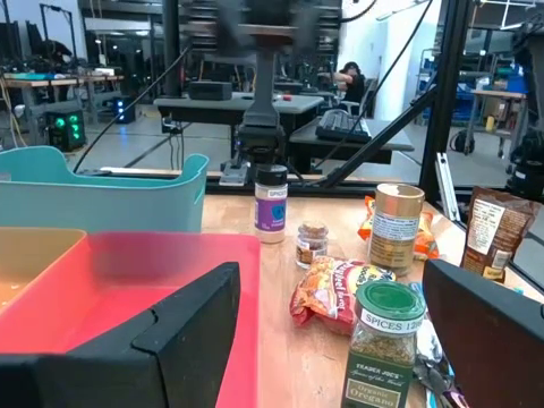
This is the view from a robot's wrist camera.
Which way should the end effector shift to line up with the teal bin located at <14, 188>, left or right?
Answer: left
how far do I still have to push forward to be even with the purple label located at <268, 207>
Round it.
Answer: ~16 in
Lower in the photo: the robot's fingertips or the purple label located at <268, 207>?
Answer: the robot's fingertips
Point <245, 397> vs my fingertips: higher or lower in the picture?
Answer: lower
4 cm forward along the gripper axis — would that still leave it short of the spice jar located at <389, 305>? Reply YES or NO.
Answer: YES
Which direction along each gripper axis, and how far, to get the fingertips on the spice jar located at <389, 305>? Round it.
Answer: 2 in right, 3 in down, 4 in forward
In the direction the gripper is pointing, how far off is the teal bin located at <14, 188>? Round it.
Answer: ~10 in
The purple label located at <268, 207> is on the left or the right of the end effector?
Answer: left
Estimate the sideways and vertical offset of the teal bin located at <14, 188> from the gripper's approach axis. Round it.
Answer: 12 in left, 2 in down
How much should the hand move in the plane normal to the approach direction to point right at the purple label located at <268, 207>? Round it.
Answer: 2 in left, 5 in down
